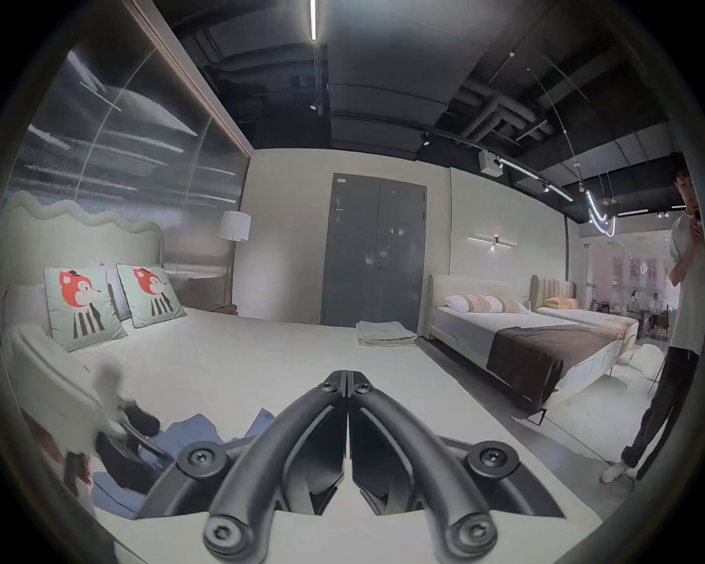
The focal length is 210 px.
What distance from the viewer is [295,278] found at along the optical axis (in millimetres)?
2847

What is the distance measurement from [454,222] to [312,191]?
2225 millimetres

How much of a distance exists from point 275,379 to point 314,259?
2.383 meters

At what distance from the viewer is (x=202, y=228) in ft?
6.275

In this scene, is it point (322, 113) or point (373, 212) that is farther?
point (373, 212)

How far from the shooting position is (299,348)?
2.893 feet

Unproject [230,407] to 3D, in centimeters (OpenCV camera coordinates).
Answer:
(-30.1, 30.7, 39.9)

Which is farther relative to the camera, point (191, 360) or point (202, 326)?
point (202, 326)

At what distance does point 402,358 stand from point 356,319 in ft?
6.885

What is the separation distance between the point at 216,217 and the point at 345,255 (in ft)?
5.970

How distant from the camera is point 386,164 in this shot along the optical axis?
2.871m

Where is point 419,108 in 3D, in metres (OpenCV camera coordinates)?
(0.754, -1.977, 1.736)

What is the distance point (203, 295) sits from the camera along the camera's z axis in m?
2.054

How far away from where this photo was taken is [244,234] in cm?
212.4

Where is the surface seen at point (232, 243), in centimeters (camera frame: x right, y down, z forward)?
(-173.0, -57.5, 265.6)

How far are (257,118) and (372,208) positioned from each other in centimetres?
272.4

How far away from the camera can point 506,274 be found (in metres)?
3.039

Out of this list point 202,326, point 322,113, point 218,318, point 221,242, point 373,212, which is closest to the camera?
point 202,326

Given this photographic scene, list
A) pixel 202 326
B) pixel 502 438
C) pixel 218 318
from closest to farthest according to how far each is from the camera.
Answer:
pixel 502 438 < pixel 202 326 < pixel 218 318

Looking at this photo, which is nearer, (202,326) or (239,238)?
(202,326)

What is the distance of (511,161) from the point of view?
2134 mm

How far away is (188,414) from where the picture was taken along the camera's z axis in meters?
0.319

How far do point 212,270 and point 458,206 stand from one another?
12.131 feet
